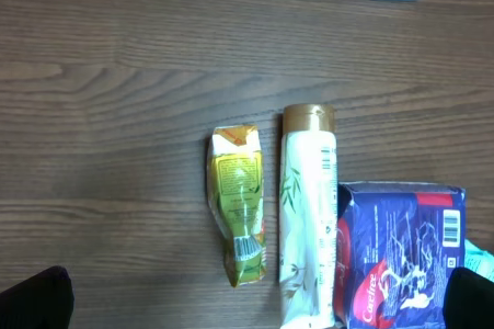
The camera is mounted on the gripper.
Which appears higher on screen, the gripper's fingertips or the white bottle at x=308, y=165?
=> the white bottle at x=308, y=165
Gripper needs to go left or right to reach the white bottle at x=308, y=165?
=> right
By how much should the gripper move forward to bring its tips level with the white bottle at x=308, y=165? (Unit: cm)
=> 20.5
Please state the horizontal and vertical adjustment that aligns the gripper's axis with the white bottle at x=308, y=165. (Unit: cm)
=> right: 4.9, down: 6.5
